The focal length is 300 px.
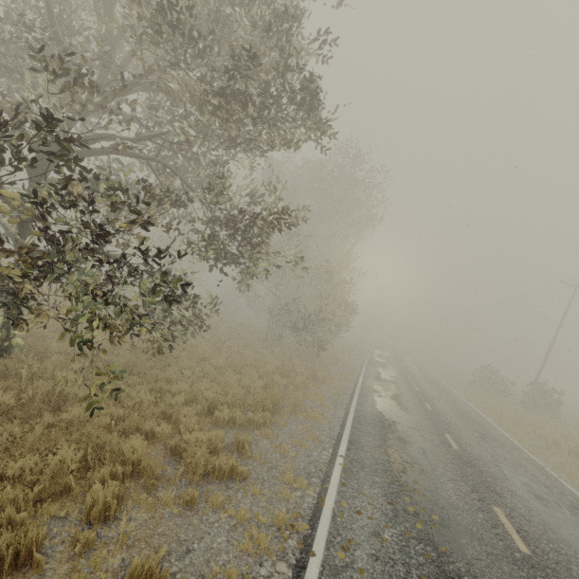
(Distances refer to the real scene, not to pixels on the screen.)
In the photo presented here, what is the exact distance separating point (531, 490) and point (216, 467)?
9.13 m

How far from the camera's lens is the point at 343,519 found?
5.44 m

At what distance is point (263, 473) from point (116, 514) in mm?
2928

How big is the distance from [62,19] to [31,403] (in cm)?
1039

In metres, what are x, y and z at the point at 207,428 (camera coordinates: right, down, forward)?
(-2.14, 3.62, 7.89)

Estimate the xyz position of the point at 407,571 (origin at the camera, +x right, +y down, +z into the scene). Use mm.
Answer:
(1755, 4216, 4574)

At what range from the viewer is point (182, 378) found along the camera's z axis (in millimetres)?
10395

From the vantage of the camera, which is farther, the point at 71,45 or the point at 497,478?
the point at 497,478

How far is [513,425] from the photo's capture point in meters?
17.6

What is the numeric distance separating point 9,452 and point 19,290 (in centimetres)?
289

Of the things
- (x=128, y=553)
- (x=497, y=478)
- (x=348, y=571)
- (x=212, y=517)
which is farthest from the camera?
(x=497, y=478)

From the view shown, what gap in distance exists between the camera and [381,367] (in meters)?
27.2

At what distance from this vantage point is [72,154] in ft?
26.5

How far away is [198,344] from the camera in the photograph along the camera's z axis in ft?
51.8

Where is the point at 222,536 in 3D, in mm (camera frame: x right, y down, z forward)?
(-1012, 3721, 4584)

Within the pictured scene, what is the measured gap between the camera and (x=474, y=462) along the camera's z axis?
9659 mm

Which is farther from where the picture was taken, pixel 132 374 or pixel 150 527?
pixel 132 374

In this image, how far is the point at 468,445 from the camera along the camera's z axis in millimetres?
11245

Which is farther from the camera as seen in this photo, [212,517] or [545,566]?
[545,566]

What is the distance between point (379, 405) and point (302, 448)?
6.96 metres

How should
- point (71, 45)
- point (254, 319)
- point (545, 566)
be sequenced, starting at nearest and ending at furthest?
point (545, 566), point (71, 45), point (254, 319)

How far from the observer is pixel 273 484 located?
621 cm

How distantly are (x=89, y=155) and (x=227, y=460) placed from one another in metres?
8.55
